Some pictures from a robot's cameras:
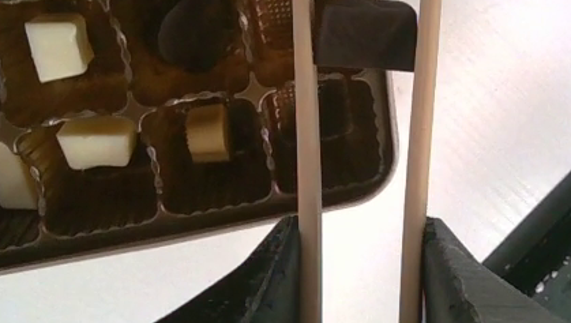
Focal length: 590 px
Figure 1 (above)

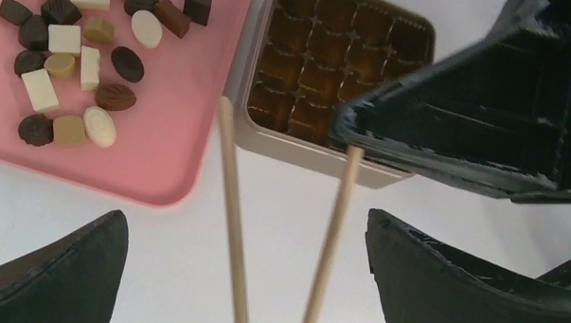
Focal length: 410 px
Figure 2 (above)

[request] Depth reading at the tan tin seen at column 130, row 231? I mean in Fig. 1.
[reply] 22.9 cm.
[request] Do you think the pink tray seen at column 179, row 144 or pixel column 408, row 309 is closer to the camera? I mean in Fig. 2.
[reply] Pixel column 408, row 309.
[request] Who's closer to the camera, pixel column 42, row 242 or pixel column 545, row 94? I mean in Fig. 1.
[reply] Pixel column 42, row 242.
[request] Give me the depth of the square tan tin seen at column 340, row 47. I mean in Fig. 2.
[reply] 42.7 cm.
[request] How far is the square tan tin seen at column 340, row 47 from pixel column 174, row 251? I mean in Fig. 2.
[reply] 26.2 cm.
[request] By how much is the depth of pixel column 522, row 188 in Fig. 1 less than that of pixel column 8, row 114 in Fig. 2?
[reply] 4.5 cm.
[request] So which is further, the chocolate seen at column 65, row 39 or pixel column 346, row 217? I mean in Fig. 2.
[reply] Pixel column 346, row 217.
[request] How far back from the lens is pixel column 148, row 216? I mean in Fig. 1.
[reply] 23.0 cm.
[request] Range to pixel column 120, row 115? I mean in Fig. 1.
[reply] 21.3 cm.
